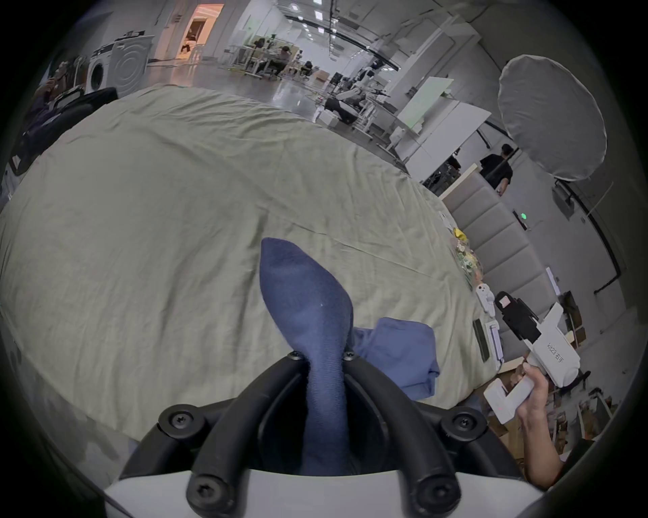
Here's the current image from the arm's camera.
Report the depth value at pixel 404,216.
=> Looks like 644 mm.
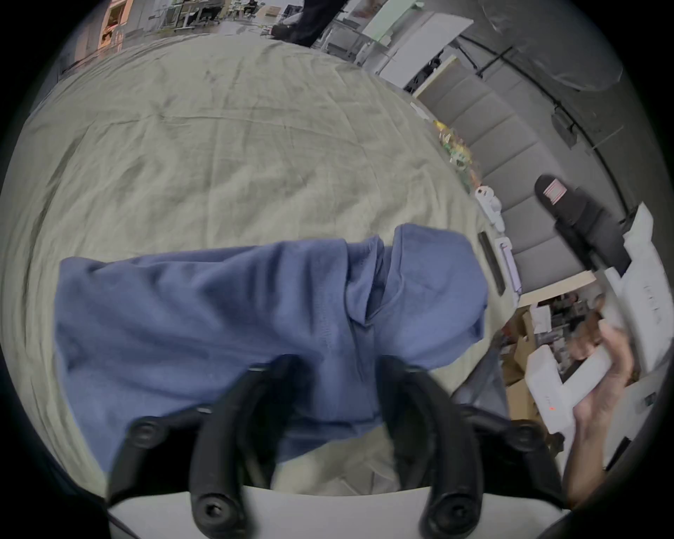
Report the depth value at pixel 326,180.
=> Looks like 203 mm.
